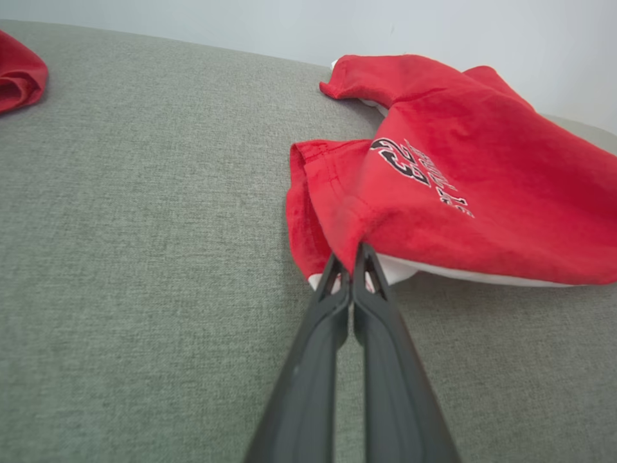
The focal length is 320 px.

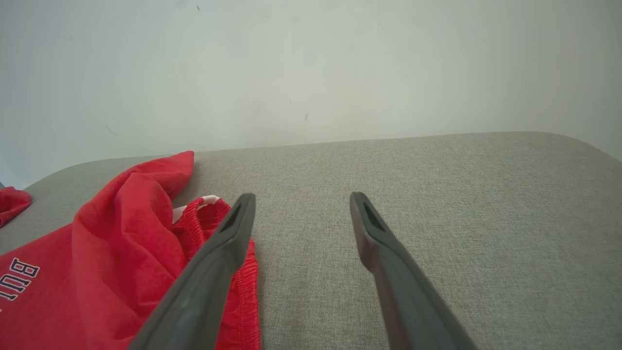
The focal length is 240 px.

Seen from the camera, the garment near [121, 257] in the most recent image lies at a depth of 176 mm.
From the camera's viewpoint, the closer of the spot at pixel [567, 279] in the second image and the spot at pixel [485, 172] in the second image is the spot at pixel [567, 279] in the second image.
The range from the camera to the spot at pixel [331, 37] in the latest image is 443 mm.
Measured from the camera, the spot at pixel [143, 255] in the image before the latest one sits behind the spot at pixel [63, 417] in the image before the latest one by 37 mm.
